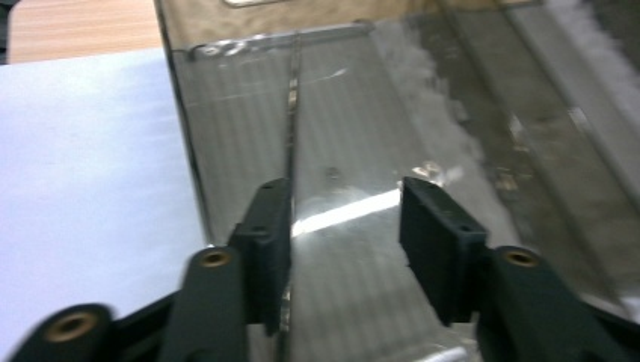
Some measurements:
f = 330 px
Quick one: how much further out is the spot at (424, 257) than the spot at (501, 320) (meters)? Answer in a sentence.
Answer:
The depth of the spot at (424, 257) minus the depth of the spot at (501, 320) comes out to 0.025m.
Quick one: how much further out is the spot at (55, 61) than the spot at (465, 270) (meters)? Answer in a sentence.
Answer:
The depth of the spot at (55, 61) minus the depth of the spot at (465, 270) comes out to 0.158m.
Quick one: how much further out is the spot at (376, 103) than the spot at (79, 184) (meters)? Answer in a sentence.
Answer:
The depth of the spot at (376, 103) minus the depth of the spot at (79, 184) comes out to 0.048m.
